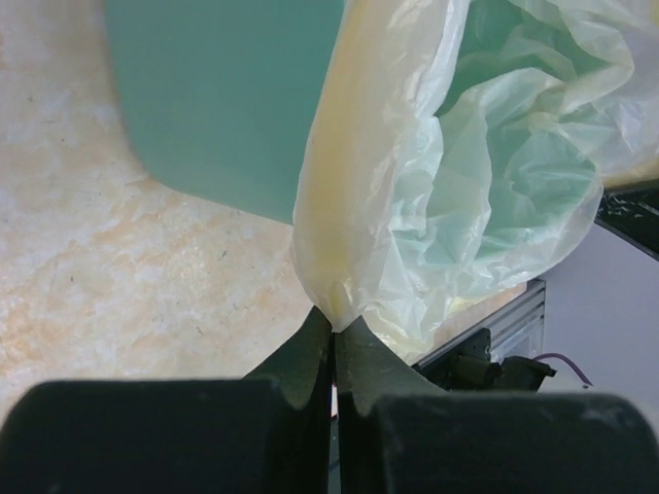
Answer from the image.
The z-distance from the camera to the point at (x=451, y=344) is 26 inches.
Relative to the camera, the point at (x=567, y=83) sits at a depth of 9 inches.
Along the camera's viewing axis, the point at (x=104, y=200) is 13 inches out.
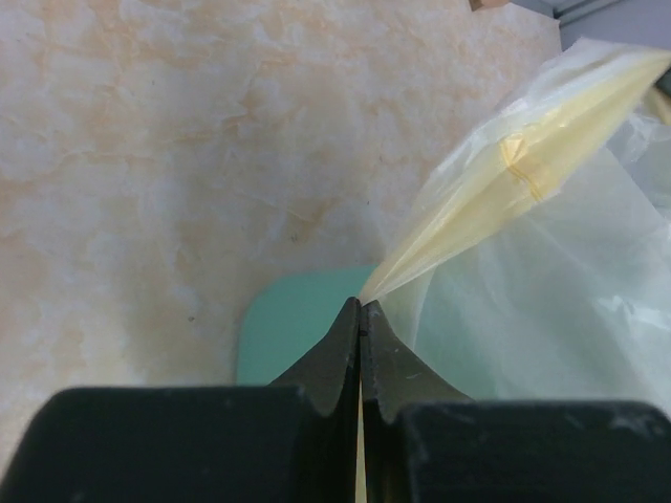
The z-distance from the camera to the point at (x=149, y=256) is 12 inches.
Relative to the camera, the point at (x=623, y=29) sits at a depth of 27 inches.
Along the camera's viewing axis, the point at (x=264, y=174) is 14 inches out.
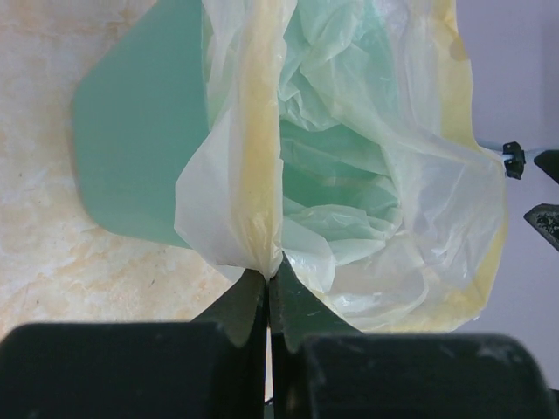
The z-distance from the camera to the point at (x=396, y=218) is 12 inches.
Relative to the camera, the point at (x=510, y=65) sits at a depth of 29 inches.
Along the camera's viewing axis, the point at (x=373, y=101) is 12 inches out.
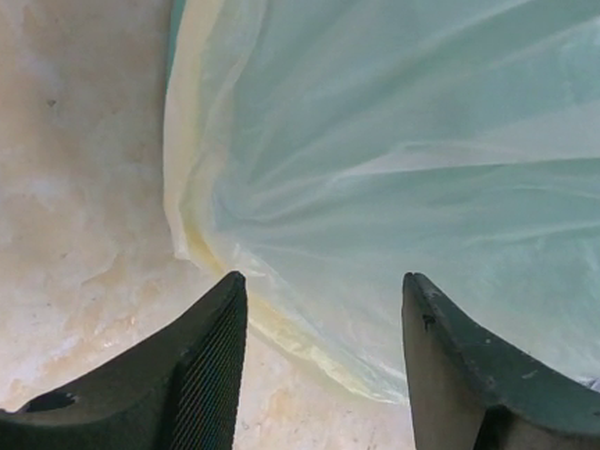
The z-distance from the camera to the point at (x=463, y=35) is 7 inches.
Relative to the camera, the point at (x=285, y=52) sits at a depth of 8 inches.
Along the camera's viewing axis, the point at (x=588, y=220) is 6 inches out.
